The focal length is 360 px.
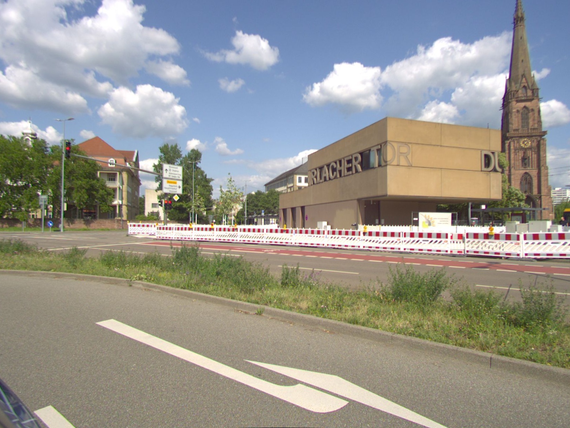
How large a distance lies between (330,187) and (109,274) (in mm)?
22293

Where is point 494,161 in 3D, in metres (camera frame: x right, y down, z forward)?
(14.20, -3.44, 24.21)

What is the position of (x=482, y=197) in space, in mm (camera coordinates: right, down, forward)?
(13138, -1088, 23768)

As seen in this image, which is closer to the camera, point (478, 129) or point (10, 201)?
point (478, 129)

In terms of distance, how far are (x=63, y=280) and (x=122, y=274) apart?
1446mm

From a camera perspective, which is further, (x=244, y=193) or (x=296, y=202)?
(x=296, y=202)

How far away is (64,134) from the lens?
39330 millimetres

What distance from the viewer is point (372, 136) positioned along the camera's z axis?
2307 centimetres

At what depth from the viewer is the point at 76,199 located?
73.0m

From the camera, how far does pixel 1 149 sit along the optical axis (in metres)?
69.8

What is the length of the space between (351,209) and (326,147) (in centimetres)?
672

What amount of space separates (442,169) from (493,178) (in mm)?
4194

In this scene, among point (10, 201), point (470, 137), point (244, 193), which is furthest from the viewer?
point (10, 201)

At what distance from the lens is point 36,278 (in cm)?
902

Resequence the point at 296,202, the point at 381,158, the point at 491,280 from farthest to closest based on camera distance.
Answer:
the point at 296,202, the point at 381,158, the point at 491,280

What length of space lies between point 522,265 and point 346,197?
14.9 m

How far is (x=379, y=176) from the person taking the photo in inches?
874

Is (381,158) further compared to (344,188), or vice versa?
(344,188)

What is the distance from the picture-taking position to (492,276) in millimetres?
9612

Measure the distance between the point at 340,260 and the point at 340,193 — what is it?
45.9 ft

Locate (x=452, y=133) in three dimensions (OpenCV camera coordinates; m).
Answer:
(10.88, -5.07, 23.06)

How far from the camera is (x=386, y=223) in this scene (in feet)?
83.7

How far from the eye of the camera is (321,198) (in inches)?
1207
